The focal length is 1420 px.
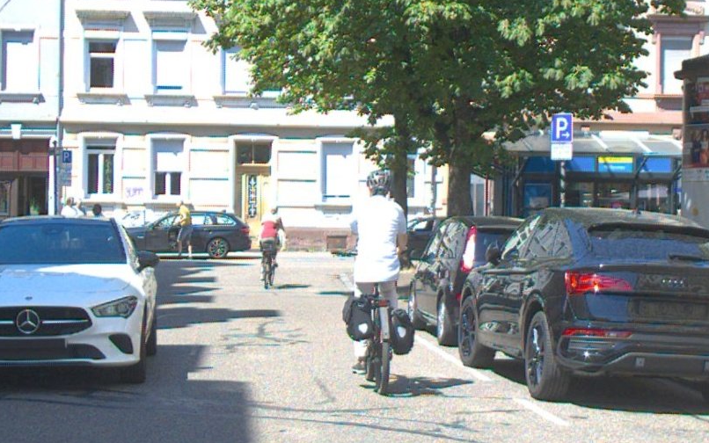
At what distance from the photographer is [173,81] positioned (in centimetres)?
5031

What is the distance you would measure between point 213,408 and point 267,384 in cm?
183

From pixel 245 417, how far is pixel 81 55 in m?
41.2

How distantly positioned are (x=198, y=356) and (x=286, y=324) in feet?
16.5

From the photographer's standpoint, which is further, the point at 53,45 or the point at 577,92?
the point at 53,45

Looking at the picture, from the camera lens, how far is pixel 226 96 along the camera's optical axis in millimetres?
50399

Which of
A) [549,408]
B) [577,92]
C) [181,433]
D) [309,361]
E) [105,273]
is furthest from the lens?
[577,92]

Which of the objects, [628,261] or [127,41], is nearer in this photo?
[628,261]

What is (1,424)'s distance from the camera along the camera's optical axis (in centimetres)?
1003

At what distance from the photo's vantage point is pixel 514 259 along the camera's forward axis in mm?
13993

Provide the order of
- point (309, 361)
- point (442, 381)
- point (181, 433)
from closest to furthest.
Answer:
point (181, 433) → point (442, 381) → point (309, 361)

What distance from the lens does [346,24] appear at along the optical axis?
71.9 feet

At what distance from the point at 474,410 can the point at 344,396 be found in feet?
3.89

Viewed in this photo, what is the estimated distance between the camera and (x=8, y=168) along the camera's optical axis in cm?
4985

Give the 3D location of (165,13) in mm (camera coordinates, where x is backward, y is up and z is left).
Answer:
(-49913, 6967, 6646)

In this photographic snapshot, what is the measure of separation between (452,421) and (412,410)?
0.78 meters

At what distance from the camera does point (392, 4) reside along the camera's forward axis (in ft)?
72.0

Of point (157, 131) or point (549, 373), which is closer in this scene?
point (549, 373)

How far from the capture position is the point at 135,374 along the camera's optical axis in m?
12.3

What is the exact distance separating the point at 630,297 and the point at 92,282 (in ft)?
14.9

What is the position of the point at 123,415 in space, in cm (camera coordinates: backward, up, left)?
(-1042, -136, 170)

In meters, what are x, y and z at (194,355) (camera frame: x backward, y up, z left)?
(-15.07, -1.36, 1.69)

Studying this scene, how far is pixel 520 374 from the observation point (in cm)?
1441
